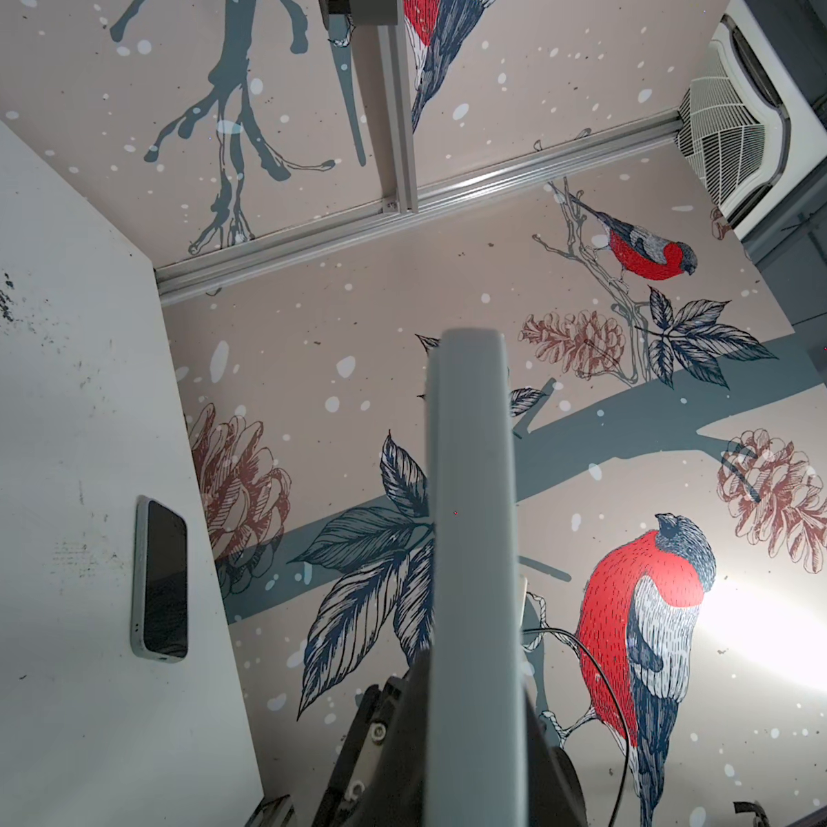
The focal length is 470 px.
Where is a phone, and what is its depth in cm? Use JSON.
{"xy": [162, 529], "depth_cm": 50.3}
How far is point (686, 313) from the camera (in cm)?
76.6
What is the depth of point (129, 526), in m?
0.469
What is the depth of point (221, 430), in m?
0.720
